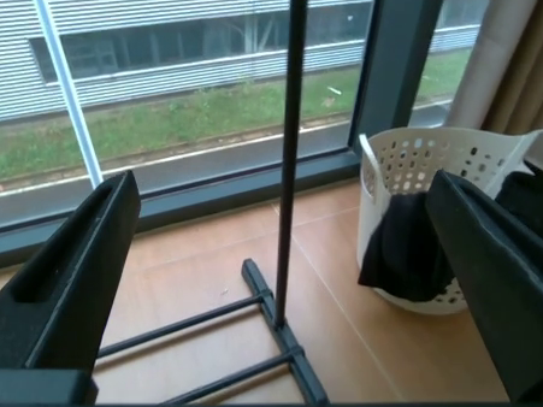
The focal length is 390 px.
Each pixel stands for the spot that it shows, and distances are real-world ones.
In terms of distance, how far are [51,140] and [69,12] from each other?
34.2cm

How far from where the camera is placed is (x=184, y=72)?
102.8 cm

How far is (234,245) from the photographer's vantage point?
1.064m

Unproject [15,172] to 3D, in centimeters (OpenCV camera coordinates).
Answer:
(-70.6, -8.5, 104.5)

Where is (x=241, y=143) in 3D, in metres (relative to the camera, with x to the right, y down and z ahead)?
(-0.100, -0.193, 1.259)

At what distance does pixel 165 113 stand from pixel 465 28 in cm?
90.4

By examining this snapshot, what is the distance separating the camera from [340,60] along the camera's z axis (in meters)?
1.182

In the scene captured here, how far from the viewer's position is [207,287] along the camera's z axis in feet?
3.140

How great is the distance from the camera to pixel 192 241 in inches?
41.89

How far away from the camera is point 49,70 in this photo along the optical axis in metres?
0.910

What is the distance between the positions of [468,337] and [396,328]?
0.167 metres

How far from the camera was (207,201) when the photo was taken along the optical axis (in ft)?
3.768

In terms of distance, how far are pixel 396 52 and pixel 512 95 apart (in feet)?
1.082

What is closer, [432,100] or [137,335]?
[137,335]

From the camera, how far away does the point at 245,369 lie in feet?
2.688

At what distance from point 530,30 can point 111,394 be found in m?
1.267

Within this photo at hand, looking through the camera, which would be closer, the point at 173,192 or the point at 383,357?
the point at 383,357

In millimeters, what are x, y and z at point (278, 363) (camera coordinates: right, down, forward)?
(13, 330, 817)

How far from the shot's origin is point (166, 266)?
0.994m

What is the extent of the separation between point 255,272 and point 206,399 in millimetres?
305

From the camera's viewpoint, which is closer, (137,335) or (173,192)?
(137,335)
